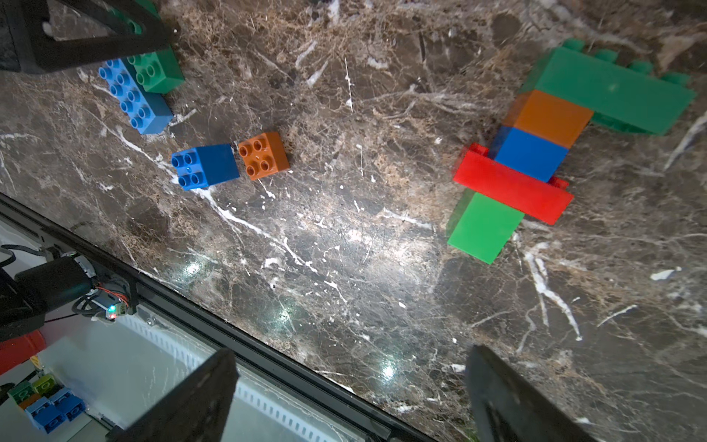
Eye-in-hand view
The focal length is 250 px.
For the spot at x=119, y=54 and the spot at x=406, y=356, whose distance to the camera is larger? the spot at x=406, y=356
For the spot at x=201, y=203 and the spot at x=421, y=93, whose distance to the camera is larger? the spot at x=201, y=203
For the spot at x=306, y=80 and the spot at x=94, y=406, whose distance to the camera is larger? the spot at x=94, y=406
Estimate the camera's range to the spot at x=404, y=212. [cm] 21.0 cm
